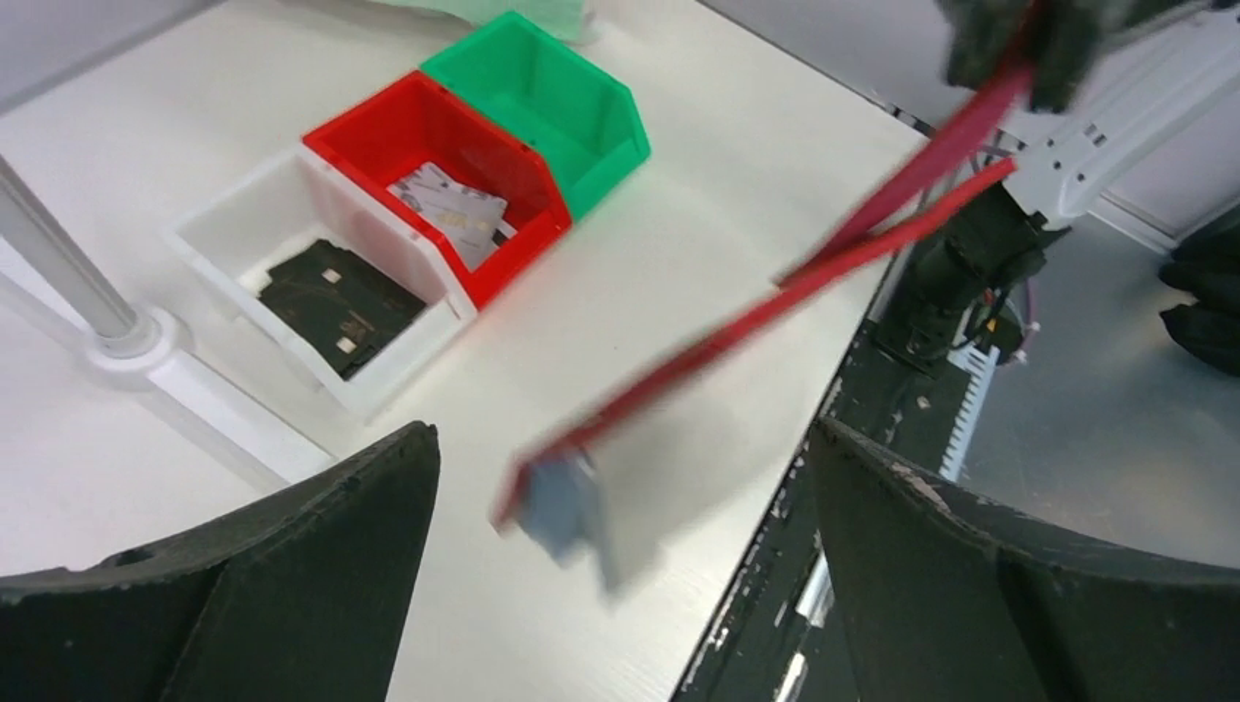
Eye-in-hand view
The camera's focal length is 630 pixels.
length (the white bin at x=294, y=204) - 184 millimeters.
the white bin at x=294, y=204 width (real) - 123 millimeters.
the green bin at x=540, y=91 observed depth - 617 millimeters.
